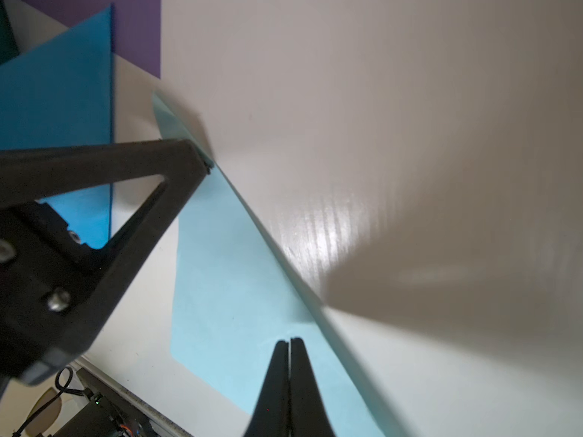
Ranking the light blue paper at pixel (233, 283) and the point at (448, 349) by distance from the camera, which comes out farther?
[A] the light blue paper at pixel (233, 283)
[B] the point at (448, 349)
A

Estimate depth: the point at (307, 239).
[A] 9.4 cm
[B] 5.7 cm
A

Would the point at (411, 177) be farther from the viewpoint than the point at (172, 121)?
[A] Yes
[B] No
B

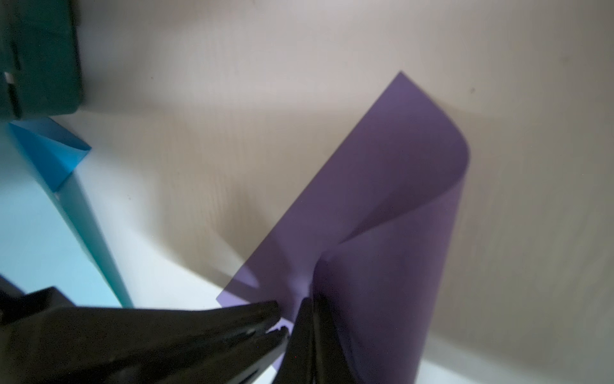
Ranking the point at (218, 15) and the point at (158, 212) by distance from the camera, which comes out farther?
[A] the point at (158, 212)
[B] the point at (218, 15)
A

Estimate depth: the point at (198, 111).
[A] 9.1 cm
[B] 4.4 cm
A

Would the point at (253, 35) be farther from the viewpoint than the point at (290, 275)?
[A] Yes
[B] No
B

